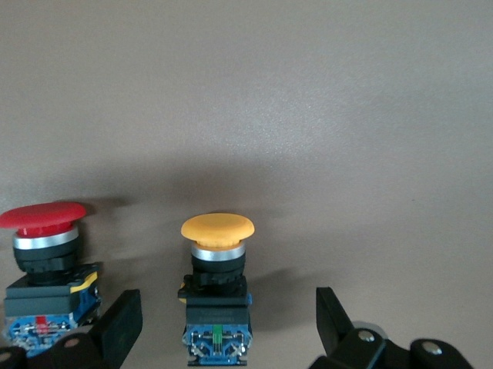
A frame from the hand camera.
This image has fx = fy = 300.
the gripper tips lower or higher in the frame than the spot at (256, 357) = higher
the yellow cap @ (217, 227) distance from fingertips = 1.5 inches
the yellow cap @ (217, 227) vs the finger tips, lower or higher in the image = higher
